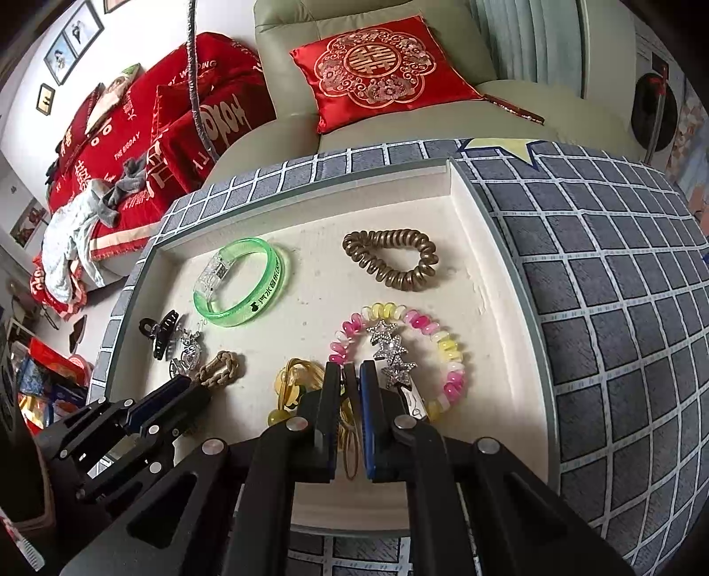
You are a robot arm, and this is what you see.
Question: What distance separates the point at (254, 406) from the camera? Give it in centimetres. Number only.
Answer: 14.9

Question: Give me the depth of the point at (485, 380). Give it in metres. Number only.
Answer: 0.124

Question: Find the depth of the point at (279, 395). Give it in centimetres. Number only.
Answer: 14.0

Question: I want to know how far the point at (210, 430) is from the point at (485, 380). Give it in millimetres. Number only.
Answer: 167

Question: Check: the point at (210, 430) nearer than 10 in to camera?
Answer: yes

